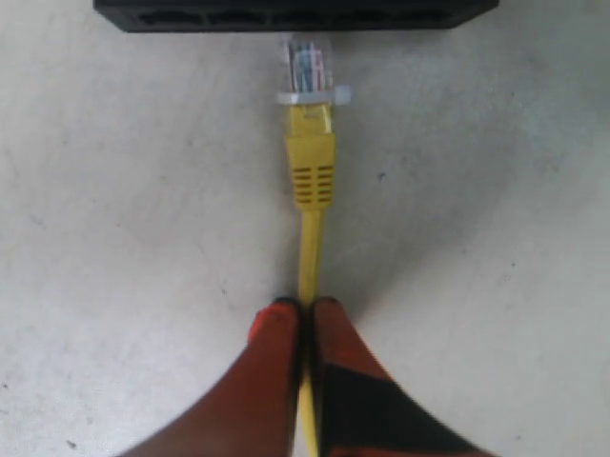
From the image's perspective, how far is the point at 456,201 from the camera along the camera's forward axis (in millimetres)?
128

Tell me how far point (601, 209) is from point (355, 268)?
2.84 inches

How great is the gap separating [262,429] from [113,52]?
0.301 feet

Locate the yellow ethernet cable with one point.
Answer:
(310, 238)

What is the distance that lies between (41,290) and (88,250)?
15 millimetres

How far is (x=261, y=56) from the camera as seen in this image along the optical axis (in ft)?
0.38

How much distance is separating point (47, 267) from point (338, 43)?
92 mm

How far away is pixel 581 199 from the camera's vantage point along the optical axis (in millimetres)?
133

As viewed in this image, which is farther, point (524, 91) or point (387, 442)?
point (524, 91)

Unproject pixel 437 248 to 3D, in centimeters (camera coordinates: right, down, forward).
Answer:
(3.7, 1.1, 13.0)

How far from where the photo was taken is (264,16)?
0.339 ft

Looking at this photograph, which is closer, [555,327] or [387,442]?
[387,442]

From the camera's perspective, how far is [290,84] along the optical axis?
10.3 cm

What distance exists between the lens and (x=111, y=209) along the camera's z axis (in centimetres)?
11.8

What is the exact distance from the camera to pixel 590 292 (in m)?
0.14

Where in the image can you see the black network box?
(295,12)

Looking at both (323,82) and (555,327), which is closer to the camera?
(323,82)

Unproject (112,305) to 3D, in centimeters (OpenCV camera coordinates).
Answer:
(-4.9, 2.5, 12.2)

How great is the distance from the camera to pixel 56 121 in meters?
0.11
